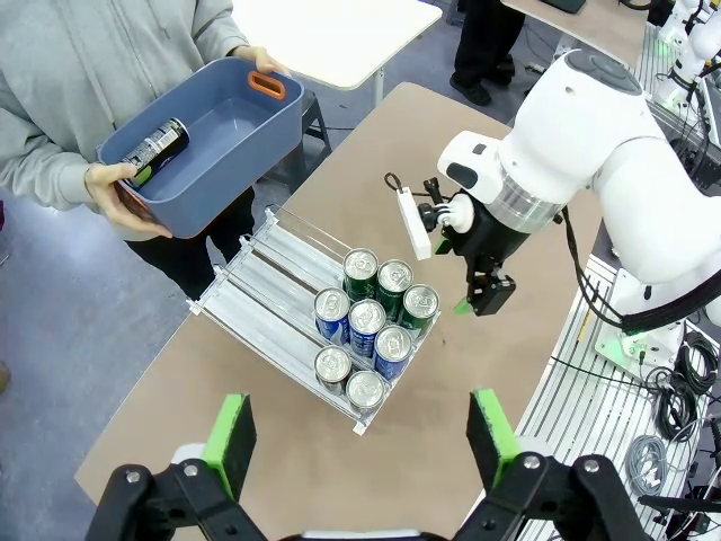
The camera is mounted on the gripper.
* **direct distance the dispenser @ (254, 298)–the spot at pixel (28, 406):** 1647 mm
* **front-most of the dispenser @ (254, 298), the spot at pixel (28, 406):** the dispenser @ (254, 298)
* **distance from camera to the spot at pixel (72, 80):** 435 mm
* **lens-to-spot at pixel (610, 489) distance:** 78 mm
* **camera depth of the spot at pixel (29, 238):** 1788 mm
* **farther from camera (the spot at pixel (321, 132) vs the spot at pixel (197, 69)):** the spot at pixel (321, 132)
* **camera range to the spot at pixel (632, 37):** 1265 mm
